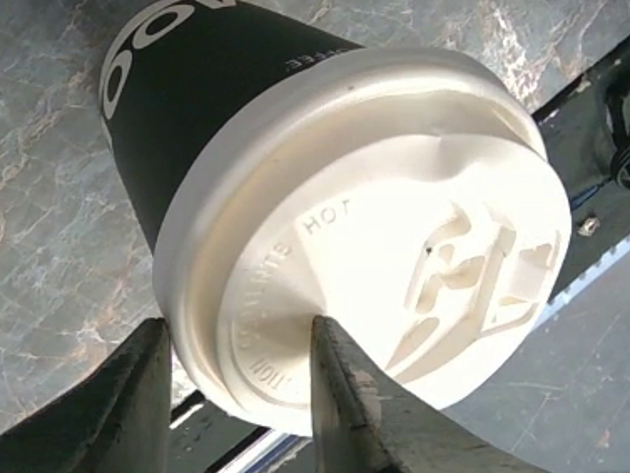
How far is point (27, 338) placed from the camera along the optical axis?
0.253 m

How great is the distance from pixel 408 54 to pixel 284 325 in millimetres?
55

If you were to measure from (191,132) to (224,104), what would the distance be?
10 mm

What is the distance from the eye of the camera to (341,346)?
0.398ft

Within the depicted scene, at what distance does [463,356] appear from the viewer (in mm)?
164

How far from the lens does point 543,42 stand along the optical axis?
305 mm

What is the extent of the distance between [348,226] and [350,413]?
0.045 m

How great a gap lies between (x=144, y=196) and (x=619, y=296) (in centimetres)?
35.0

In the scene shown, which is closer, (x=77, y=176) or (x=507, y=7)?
(x=77, y=176)

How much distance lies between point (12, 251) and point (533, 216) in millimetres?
167

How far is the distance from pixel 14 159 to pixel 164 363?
0.397ft

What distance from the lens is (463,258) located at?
15.0cm

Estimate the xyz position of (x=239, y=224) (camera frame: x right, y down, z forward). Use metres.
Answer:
(-0.013, -0.002, 0.125)

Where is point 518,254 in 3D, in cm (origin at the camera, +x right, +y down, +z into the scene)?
(4.2, 0.4, 15.4)

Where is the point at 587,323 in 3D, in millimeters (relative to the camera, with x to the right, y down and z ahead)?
(157, 51, 436)

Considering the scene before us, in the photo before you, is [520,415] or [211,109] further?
[520,415]

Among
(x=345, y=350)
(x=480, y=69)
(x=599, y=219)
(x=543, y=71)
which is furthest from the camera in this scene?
(x=599, y=219)

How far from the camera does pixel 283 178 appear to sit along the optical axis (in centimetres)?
12.4

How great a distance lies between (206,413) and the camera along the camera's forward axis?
1.051ft

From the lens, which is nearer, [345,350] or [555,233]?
[345,350]

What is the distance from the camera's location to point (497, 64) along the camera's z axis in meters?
0.298

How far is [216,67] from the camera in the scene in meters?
0.162

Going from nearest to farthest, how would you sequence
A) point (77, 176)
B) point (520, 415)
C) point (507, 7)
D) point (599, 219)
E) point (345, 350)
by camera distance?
point (345, 350) → point (77, 176) → point (507, 7) → point (599, 219) → point (520, 415)
